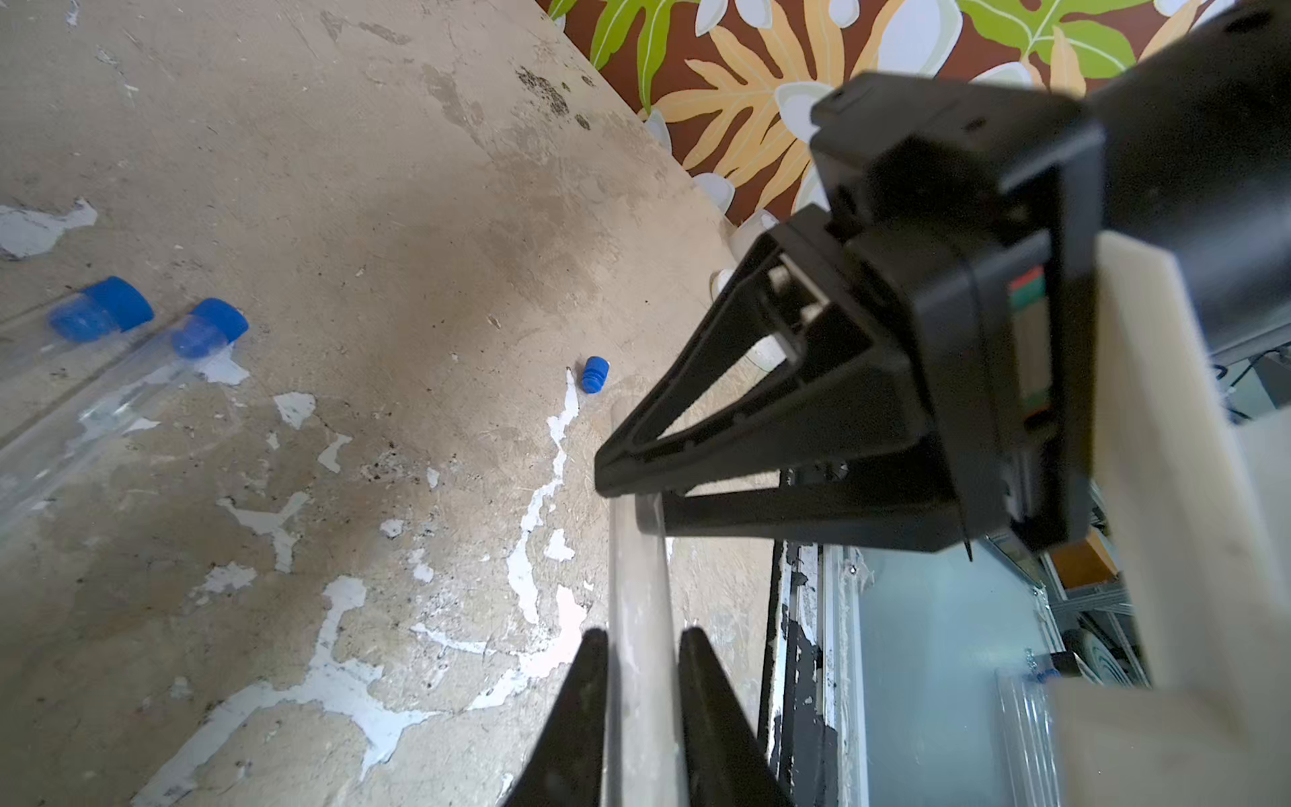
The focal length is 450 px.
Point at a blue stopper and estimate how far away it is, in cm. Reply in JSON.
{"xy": [598, 368], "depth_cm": 29.2}
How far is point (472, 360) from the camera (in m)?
0.249
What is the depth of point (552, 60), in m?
0.492
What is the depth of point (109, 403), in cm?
15.0
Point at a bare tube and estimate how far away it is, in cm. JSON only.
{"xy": [643, 721], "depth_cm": 7.6}
